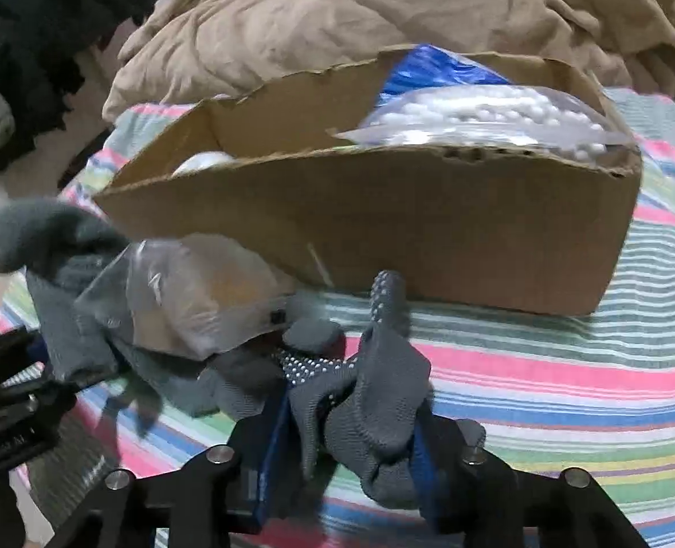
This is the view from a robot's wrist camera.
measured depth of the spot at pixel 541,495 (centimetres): 5.9
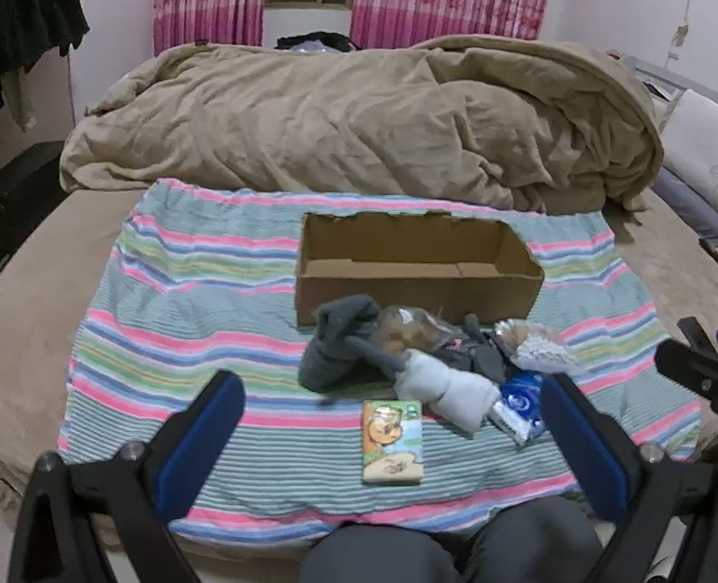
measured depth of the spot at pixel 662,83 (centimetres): 117.5
